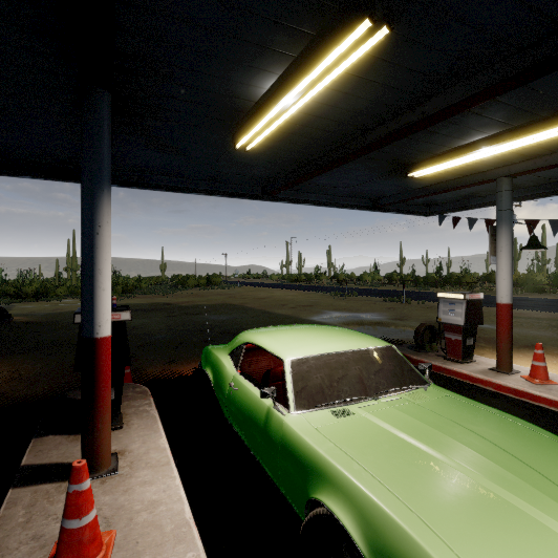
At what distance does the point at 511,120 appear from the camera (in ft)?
15.1

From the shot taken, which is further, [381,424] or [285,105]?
[285,105]

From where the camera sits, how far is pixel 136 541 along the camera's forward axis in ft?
8.48

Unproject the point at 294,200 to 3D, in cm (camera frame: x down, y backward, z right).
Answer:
(-205, -870, 38)

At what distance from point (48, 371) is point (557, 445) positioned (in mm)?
8594

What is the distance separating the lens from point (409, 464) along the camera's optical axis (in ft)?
7.52

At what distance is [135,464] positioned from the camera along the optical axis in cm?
359

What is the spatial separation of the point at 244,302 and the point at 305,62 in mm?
21513

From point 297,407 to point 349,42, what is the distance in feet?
10.1

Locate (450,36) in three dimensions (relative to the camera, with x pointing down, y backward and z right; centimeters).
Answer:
(-213, -291, 150)

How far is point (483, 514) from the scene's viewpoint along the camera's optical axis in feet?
6.27

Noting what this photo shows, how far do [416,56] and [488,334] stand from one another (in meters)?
10.7

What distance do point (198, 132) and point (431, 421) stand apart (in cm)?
465

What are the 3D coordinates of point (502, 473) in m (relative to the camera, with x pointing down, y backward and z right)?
(1.23, -2.21, 1.42)

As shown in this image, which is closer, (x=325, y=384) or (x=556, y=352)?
(x=325, y=384)

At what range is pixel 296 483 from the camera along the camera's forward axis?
2593 millimetres

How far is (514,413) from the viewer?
17.8 ft

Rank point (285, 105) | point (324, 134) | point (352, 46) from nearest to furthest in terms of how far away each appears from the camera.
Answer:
point (352, 46) < point (285, 105) < point (324, 134)

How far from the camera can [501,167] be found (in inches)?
265

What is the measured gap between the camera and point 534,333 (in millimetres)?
11247

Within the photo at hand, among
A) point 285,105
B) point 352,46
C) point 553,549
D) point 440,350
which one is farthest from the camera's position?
point 440,350

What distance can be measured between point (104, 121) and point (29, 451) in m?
3.74

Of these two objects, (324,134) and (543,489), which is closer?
(543,489)
